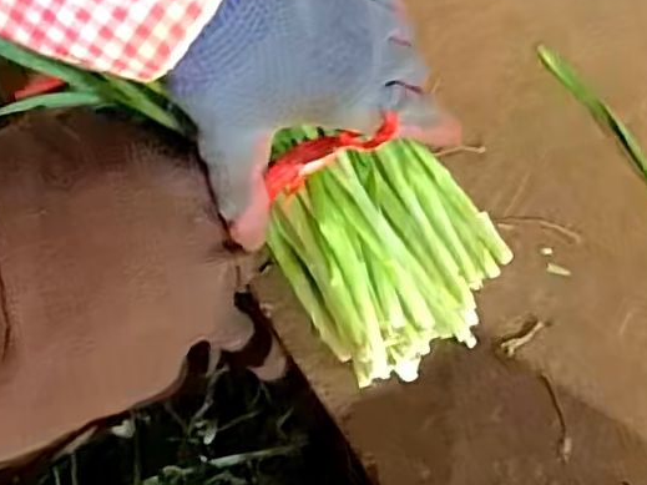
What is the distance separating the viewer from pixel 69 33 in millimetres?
262

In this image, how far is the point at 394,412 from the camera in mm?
363

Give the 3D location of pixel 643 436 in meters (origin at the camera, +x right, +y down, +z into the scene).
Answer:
(0.156, 0.095, 0.360)

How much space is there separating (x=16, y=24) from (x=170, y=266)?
0.356ft

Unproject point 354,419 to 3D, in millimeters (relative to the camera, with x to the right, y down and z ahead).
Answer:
(15, 87, 363)

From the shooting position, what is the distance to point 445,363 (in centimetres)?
36.9

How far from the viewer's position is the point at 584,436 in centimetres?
36.0

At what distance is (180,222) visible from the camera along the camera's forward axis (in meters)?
0.315

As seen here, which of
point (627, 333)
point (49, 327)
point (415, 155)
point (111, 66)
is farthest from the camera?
point (627, 333)

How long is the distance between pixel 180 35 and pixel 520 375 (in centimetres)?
22.9

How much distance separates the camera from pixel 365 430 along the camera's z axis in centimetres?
36.2

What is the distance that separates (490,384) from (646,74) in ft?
0.639

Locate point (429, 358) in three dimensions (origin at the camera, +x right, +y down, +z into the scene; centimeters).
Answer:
(5.3, 5.8, 36.9)

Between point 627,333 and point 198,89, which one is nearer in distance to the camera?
point 198,89

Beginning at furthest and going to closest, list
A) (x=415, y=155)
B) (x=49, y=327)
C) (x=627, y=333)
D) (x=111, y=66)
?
(x=627, y=333) → (x=415, y=155) → (x=49, y=327) → (x=111, y=66)

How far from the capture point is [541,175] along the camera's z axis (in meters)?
0.392

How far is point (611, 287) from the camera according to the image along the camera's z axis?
1.244 ft

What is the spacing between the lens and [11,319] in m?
0.299

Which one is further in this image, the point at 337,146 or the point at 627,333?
the point at 627,333

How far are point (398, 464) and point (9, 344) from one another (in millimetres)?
185

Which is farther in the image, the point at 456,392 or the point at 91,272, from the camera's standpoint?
the point at 456,392

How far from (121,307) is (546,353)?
0.206 m

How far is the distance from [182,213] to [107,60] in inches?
2.91
